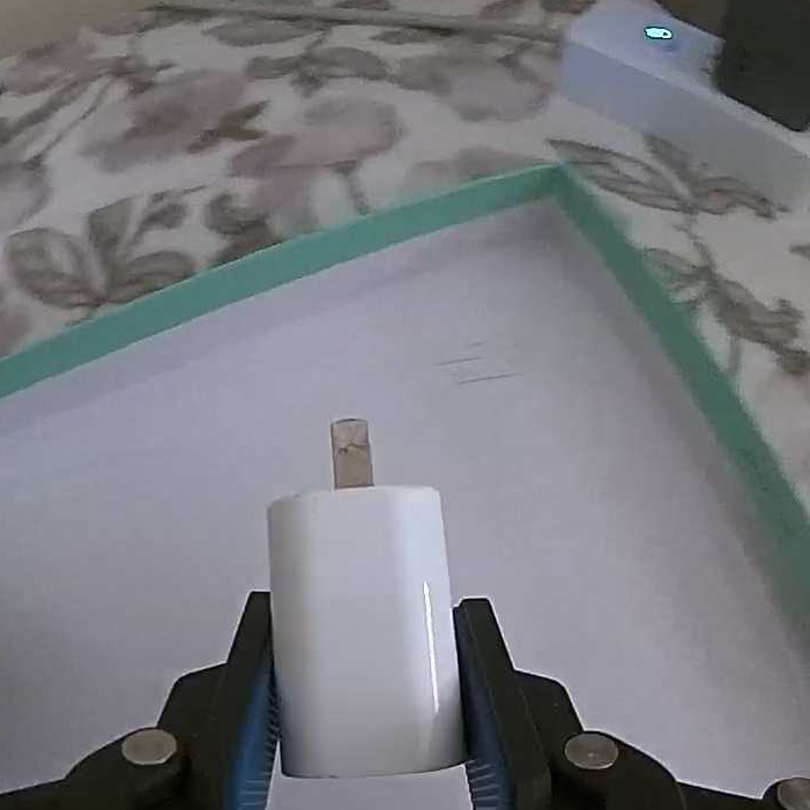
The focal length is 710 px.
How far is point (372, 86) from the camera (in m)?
0.274
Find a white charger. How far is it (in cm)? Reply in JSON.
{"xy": [363, 644], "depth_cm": 10.0}
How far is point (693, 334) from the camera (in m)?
0.170
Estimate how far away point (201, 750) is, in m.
0.081
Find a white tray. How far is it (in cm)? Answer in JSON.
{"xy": [94, 503], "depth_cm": 19.9}
